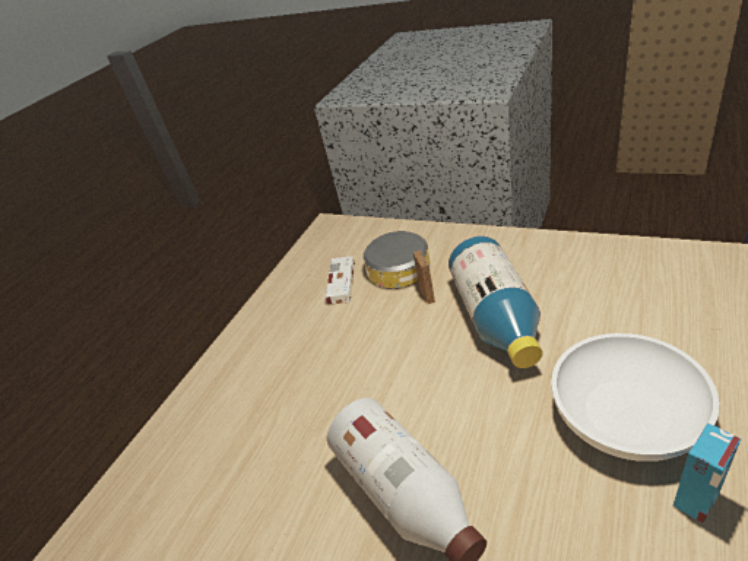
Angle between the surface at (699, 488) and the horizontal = 90 degrees
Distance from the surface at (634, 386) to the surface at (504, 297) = 14.3 cm
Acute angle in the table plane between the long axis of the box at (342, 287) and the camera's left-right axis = 88 degrees
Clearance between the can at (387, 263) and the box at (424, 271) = 1.0 cm
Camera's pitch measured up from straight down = 52 degrees
